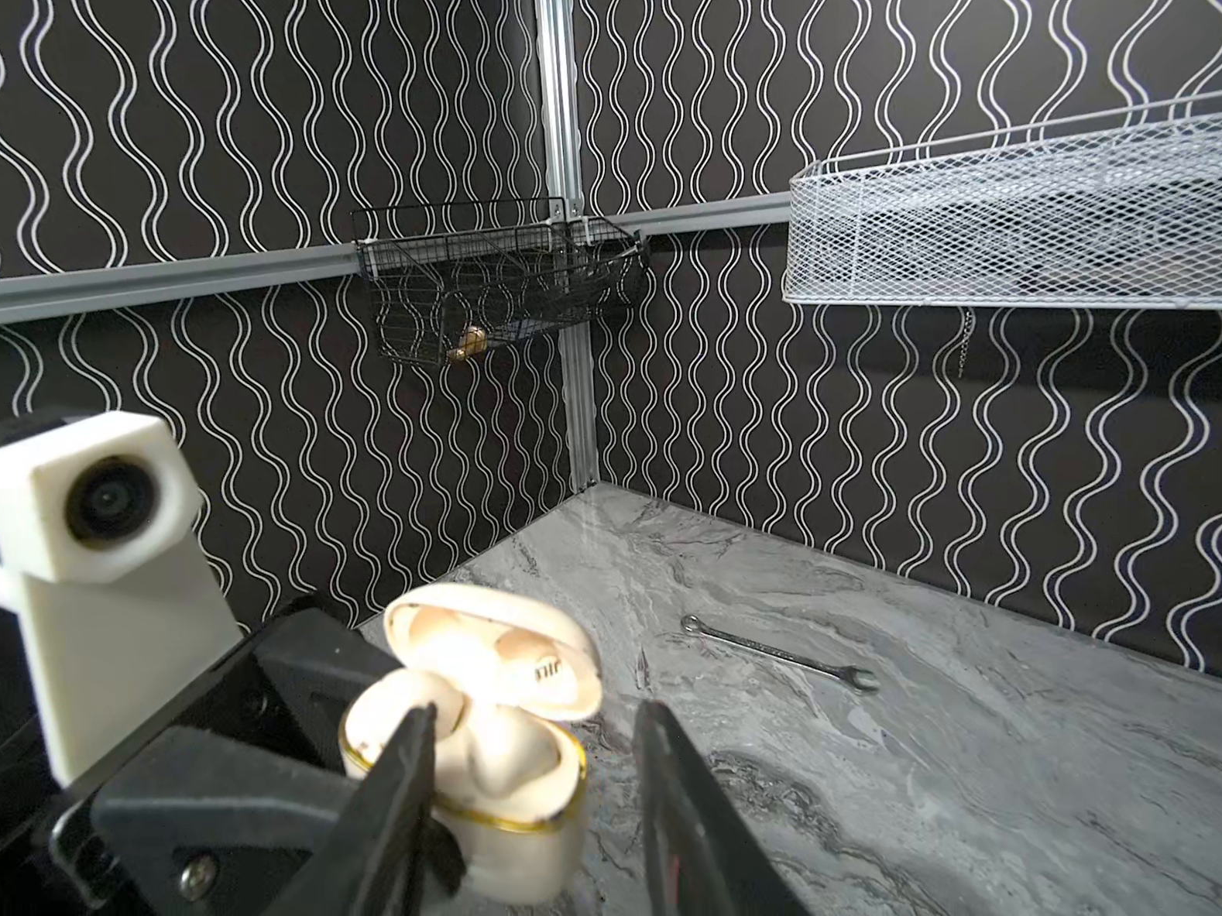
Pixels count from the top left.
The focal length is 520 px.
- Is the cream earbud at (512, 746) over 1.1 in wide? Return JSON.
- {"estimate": false}
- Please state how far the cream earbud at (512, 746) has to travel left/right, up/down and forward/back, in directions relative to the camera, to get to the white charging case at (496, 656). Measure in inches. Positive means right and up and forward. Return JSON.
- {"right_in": -0.2, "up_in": 0.3, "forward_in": 0.7}
